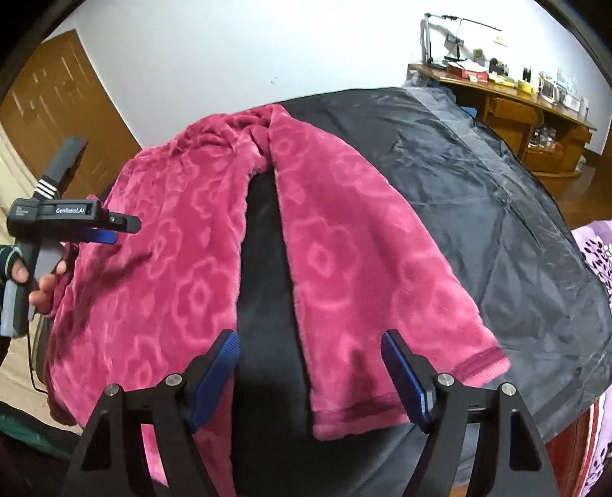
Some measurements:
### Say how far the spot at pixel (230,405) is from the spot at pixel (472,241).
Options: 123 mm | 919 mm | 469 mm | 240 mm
240 mm

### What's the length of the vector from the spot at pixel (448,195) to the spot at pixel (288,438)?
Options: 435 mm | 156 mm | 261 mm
261 mm

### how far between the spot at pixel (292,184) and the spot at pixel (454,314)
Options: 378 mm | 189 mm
189 mm

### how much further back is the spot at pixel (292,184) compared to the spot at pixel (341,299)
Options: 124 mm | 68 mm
68 mm

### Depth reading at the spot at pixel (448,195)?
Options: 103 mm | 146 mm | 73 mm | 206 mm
206 mm

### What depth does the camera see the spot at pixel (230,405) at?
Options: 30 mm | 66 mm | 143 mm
143 mm

